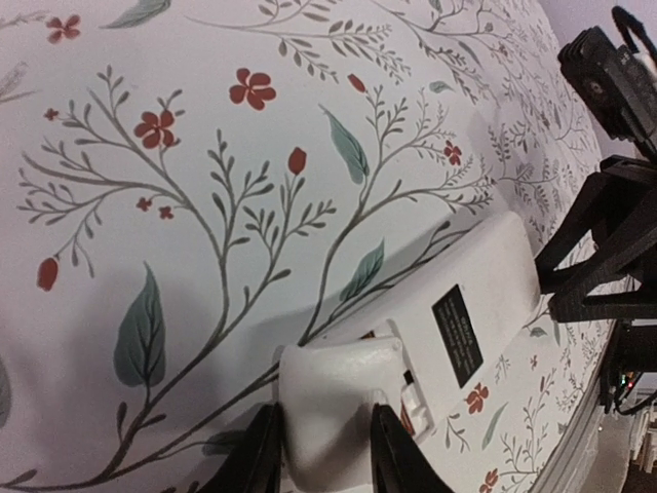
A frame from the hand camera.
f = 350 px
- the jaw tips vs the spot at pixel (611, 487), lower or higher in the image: higher
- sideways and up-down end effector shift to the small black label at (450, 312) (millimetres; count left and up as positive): -44, 14
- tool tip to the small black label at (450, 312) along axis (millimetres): 35
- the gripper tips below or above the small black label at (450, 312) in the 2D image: below
